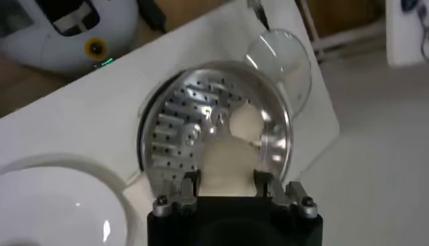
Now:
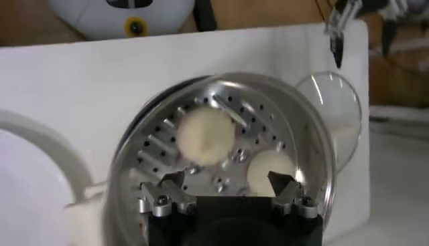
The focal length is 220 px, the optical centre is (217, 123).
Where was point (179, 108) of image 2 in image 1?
[166, 103]
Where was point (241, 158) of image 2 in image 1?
[222, 121]
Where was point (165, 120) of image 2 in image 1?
[160, 115]
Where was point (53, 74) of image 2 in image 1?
[62, 114]
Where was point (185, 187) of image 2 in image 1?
[191, 154]
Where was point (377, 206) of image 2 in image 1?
[346, 121]
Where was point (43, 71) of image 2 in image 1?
[54, 114]
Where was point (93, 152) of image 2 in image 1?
[115, 160]
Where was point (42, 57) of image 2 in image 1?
[49, 105]
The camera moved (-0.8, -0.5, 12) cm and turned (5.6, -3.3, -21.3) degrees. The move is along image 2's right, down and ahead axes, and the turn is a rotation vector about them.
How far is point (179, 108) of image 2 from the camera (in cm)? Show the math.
Same point in image 1: (166, 103)
Lens distortion: small
Without the rotation = (166, 103) rotated by (-5.6, 3.3, 21.3) degrees = (186, 110)
Disparity in x = 186 - 179 = 7 px, too small to triangulate
Depth by eye ≈ 28.6 cm
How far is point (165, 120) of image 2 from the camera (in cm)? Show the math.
Same point in image 1: (160, 115)
Lens distortion: small
Without the rotation = (160, 115) rotated by (-5.6, 3.3, 21.3) degrees = (176, 118)
Disparity in x = 176 - 165 = 11 px
Pixels from centre = 176 - 217 = -41 px
Depth = (focal length × move right - pixels from centre × move ahead) / disparity = (220 × (-0.8) - (-41) × 12) / 11 = (-176 - (-492)) / 11 = 316 / 11 = 28.7 cm
